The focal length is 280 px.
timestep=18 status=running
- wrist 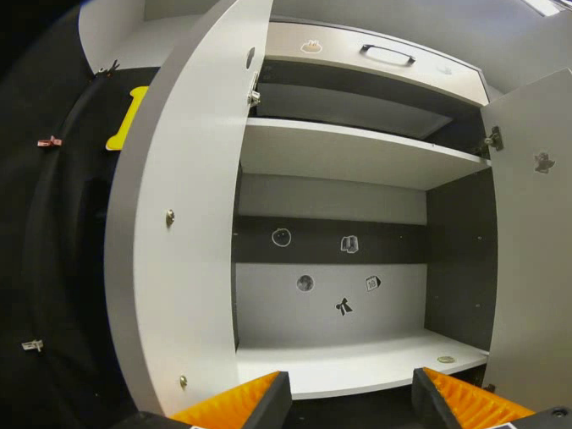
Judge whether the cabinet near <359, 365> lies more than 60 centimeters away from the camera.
no
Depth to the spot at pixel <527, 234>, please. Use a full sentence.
From where the picture was taken, the spot at pixel <527, 234> is about 32.6 centimeters away.
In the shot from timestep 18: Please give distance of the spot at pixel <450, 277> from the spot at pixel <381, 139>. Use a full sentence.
The real-world distance between the spot at pixel <450, 277> and the spot at pixel <381, 139> is approximately 40.8 centimeters.
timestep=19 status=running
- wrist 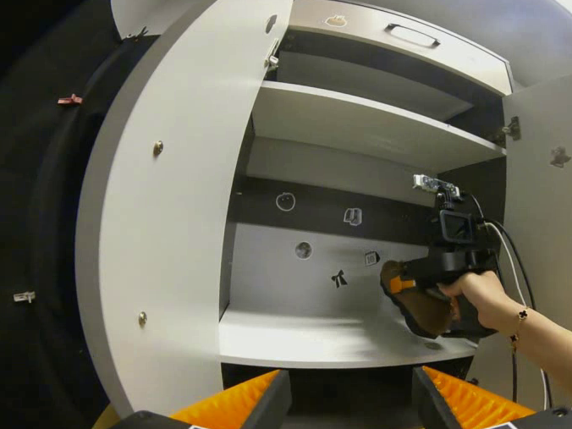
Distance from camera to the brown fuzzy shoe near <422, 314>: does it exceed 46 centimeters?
no
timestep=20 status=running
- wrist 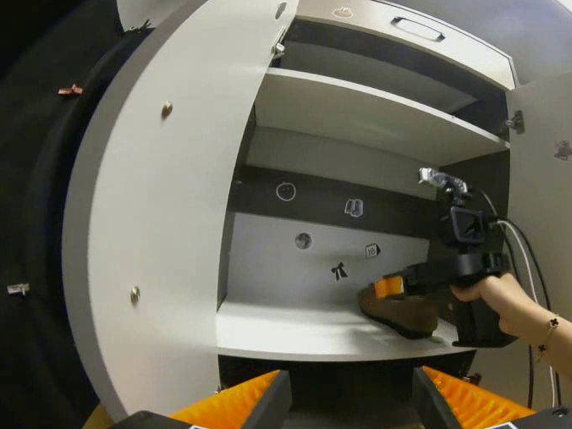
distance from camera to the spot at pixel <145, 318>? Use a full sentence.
In camera coordinates, the spot at pixel <145, 318> has a depth of 13.1 centimeters.
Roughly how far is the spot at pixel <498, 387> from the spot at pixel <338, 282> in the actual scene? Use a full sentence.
The real-world distance between the spot at pixel <498, 387> and the spot at pixel <338, 282> is approximately 44.9 centimeters.
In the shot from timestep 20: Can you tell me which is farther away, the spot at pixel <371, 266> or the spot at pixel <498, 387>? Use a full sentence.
Seen from the camera, of the spot at pixel <371, 266> and the spot at pixel <498, 387> the further one is the spot at pixel <371, 266>.
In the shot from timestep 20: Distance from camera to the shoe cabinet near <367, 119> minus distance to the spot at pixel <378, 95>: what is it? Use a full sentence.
Measured from the camera, the shoe cabinet near <367, 119> sits behind the spot at pixel <378, 95> by 9.7 centimeters.
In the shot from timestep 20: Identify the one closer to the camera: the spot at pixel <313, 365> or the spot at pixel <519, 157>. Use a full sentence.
Comparing how far the spot at pixel <313, 365> and the spot at pixel <519, 157> are from the camera, the nearer is the spot at pixel <519, 157>.
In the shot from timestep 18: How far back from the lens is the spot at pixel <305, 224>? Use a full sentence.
The spot at pixel <305, 224> appears at a camera distance of 64.4 centimeters.
